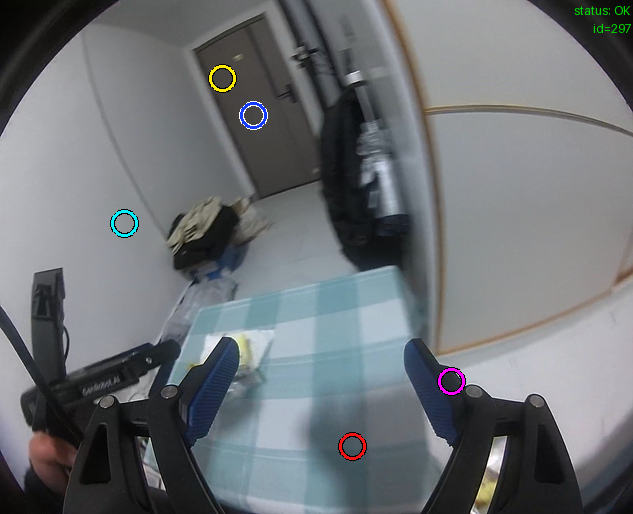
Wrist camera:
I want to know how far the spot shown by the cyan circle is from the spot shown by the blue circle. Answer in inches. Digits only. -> 69.6
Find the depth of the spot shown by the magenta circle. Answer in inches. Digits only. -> 2.9
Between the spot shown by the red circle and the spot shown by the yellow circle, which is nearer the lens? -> spot shown by the red circle
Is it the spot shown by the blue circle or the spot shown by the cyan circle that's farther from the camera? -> spot shown by the blue circle
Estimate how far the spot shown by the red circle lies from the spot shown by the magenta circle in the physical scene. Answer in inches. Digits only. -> 8.5
